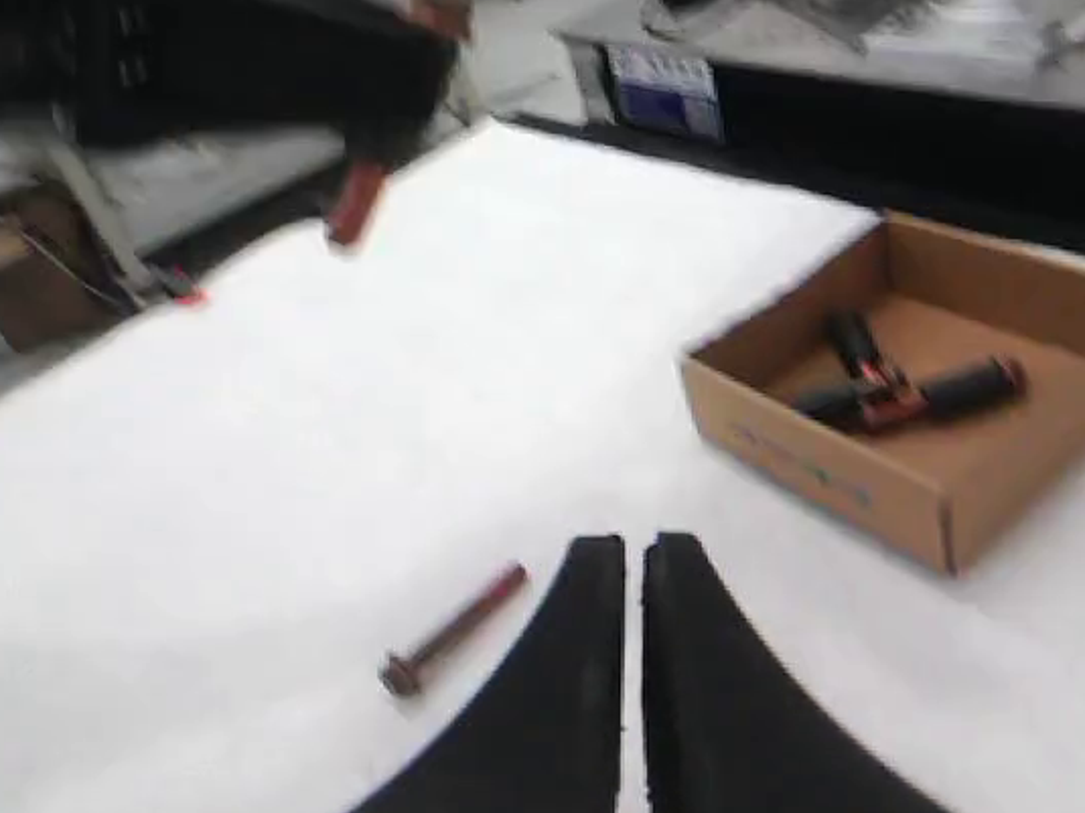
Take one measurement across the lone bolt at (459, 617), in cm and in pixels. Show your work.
True size ≈ 7.2 cm
Endpoints: (388, 690), (511, 564)
Size in pixels = √((511 - 388)² + (690 - 564)²) = 176 px
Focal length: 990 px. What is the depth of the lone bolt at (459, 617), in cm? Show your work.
Distance = focal length · true size / size in pixels = 990 · 7.2 / 176 = 40.5 cm
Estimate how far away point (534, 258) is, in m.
0.67
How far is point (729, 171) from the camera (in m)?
0.75
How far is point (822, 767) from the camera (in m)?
0.07
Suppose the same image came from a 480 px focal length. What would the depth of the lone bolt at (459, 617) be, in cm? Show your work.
Distance = focal length · true size / size in pixels = 480 · 7.2 / 176 = 19.6 cm
